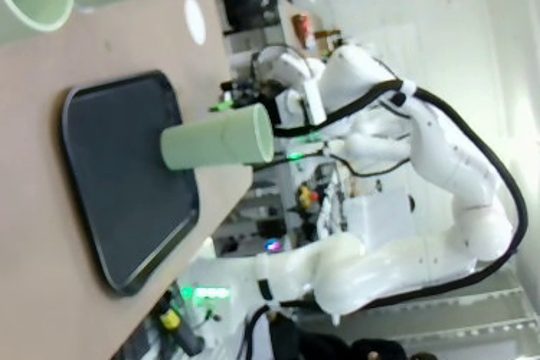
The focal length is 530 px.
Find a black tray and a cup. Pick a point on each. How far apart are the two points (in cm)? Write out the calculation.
Black tray: pixel (137, 206), depth ≈ 71.5 cm
Cup: pixel (236, 137), depth ≈ 74.9 cm
Gap in the image plane ≈ 16.9 cm
Depth gap = 74.9 − 71.5 = 3.4 cm
Total distance = √(gap in the image plane² + depth gap²) = √(16.9² + 3.4²) = 17.2 cm
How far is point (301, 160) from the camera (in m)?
2.61
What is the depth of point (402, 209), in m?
2.69
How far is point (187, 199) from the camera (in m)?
0.88
